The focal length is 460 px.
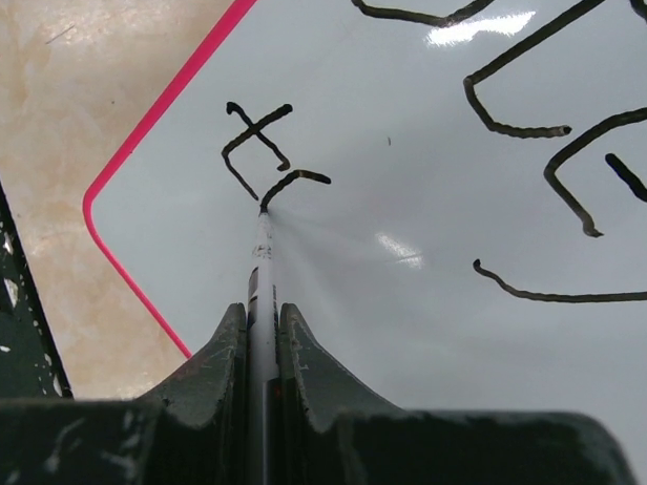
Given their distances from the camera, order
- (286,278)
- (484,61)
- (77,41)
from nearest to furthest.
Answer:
(484,61) → (286,278) → (77,41)

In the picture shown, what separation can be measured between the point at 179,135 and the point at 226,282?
0.072 m

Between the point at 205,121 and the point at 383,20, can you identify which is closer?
the point at 383,20

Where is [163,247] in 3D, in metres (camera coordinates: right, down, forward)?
(-0.081, 0.002, 0.222)

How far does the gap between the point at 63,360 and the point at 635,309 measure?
292 millimetres

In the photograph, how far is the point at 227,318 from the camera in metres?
0.116

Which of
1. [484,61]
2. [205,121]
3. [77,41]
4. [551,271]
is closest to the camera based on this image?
[484,61]

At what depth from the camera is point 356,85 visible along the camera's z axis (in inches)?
5.73

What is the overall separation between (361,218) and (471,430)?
138 millimetres

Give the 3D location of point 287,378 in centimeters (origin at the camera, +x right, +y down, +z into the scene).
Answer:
(-0.7, 2.5, 8.4)

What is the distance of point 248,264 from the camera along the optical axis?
204mm

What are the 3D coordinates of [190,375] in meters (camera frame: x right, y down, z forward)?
(-0.025, 0.025, 0.082)

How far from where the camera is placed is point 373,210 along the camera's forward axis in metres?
0.165

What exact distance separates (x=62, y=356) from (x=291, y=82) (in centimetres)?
22.9

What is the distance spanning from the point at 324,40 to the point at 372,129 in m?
0.032

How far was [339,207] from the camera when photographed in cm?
17.0

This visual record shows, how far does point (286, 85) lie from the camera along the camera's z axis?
6.13 inches

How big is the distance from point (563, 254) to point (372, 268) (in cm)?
6.4

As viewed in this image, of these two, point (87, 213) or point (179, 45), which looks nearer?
point (87, 213)

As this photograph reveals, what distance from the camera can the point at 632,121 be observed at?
123 mm

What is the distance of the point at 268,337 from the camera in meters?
0.104

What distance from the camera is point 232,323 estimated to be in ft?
0.370
